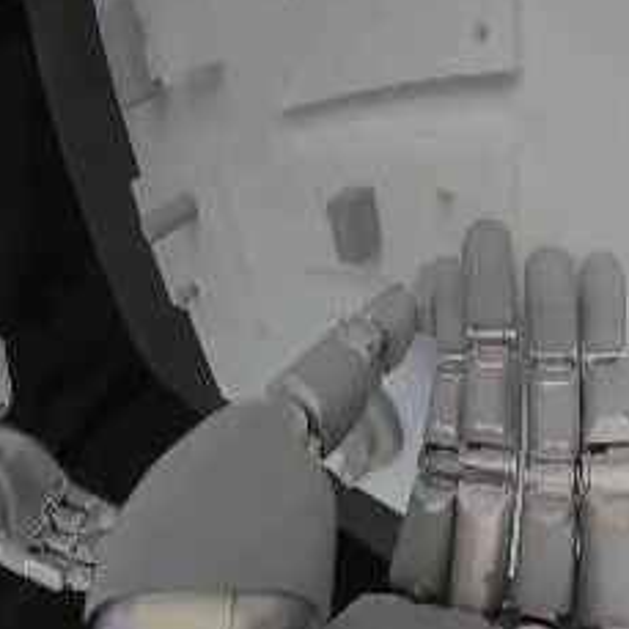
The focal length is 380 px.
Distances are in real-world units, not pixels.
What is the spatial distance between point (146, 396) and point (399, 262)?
1.453 metres

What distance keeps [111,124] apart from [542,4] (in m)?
0.378

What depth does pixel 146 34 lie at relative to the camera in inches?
8.26

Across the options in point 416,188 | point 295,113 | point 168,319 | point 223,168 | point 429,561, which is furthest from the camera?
point 168,319

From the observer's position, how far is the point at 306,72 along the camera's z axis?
146 millimetres

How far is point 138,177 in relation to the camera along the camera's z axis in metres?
0.325

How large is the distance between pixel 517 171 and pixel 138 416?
1478 millimetres

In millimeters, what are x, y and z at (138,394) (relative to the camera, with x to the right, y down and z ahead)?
(-697, 229, 1386)

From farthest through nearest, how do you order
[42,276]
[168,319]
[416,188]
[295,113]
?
[42,276], [168,319], [295,113], [416,188]

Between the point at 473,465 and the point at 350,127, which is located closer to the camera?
the point at 473,465

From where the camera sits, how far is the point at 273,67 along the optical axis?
6.23 inches

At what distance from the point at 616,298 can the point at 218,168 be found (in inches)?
8.25

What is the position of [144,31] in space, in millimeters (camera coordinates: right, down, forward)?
(-113, -147, 210)

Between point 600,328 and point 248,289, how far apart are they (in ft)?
0.693

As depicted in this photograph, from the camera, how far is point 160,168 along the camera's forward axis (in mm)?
281

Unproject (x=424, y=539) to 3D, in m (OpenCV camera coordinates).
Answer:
(0.029, 0.049, 0.091)

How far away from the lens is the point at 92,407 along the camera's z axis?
1.236 meters

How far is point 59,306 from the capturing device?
1051 millimetres

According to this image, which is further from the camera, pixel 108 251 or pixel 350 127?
pixel 108 251

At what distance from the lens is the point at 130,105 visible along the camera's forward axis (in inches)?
8.86

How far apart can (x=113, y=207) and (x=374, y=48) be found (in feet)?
1.321

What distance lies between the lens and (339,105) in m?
0.151

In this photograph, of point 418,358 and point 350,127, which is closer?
point 350,127
